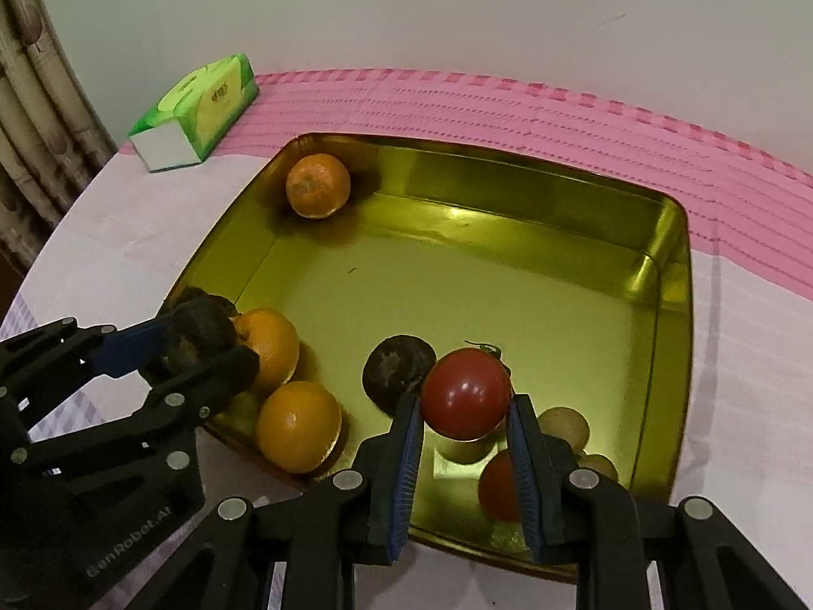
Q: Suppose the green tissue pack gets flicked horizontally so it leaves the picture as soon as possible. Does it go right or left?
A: Left.
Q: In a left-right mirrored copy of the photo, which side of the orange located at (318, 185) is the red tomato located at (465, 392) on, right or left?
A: Left.
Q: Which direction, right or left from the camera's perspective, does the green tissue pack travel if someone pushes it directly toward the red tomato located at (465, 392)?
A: Right.
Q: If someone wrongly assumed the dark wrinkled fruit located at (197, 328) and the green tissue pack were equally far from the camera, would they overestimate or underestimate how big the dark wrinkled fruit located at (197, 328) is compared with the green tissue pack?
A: Overestimate.
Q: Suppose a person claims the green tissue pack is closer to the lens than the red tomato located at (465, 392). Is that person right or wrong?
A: Wrong.
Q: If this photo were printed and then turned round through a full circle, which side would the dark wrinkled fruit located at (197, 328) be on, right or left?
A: Left.
